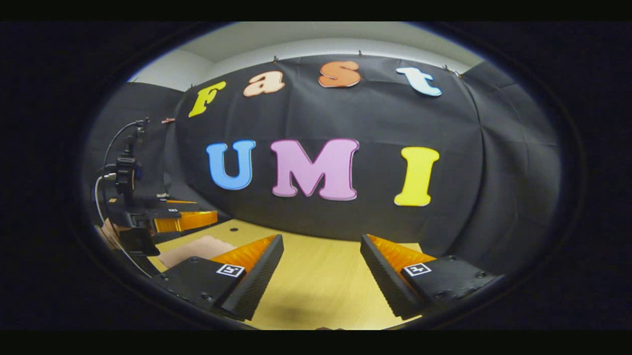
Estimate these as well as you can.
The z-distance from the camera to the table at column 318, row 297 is 33.4 centimeters.
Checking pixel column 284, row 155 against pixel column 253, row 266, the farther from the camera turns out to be pixel column 284, row 155.
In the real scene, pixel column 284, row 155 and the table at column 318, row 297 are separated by 65.2 centimeters, point to point.
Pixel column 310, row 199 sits 67.4 centimeters from the camera.
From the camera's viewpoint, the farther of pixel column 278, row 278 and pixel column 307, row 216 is pixel column 307, row 216.
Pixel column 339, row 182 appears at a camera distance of 62.6 centimeters.
